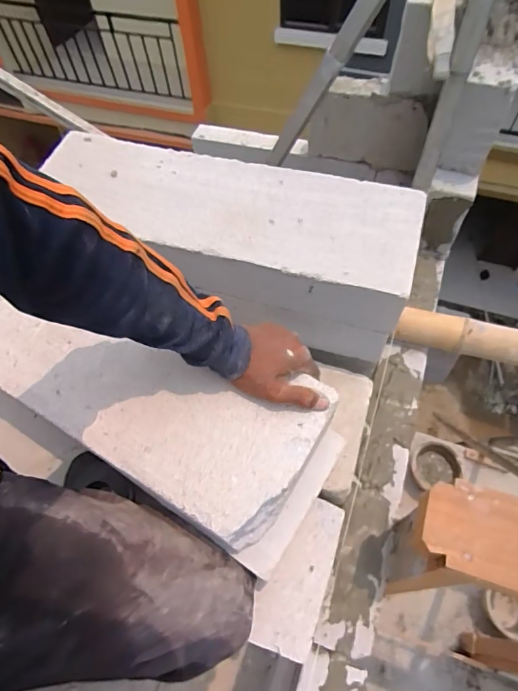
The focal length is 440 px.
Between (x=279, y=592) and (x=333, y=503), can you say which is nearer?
(x=279, y=592)

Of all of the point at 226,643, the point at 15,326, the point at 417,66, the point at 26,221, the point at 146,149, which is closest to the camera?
the point at 26,221

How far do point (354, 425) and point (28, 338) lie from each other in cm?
48.0

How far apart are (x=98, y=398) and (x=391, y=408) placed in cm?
63.0

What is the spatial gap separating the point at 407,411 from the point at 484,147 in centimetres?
58.9

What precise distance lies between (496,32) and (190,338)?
0.970 meters

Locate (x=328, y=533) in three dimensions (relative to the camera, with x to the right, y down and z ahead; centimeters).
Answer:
(9.9, 26.8, 62.3)

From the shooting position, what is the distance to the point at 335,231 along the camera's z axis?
0.627 meters

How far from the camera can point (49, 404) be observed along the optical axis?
50.3 cm

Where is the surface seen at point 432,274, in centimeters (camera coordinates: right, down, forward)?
(44.1, -18.0, 110.5)

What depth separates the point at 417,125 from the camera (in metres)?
1.162

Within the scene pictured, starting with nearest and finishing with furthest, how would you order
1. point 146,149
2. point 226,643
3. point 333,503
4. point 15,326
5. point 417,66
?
point 226,643, point 15,326, point 333,503, point 146,149, point 417,66

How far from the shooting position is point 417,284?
1.079m

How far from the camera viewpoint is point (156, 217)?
25.35 inches

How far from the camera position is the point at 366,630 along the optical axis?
722 millimetres

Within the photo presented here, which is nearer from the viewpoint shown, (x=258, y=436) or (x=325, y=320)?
(x=258, y=436)

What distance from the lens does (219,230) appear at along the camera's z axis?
0.629m

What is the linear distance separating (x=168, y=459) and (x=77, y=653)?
0.195 m

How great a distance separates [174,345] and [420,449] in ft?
8.594

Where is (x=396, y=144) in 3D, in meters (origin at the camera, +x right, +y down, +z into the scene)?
(0.384, -0.560, 1.213)

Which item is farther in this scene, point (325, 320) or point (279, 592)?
point (325, 320)

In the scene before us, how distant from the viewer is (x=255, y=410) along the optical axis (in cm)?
49.3

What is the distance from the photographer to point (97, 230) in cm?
33.3
